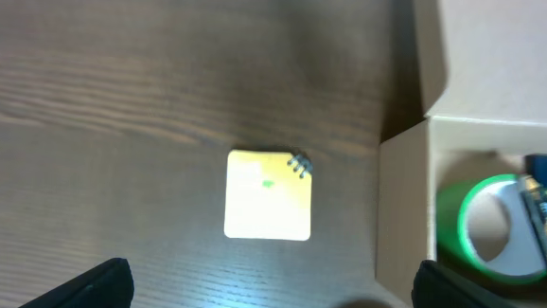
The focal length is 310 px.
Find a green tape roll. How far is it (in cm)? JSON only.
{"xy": [517, 267], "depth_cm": 25.9}
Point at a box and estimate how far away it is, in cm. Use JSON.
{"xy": [493, 47], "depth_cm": 21.9}
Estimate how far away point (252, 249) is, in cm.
29.4
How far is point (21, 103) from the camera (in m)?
0.305
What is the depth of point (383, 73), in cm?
31.4
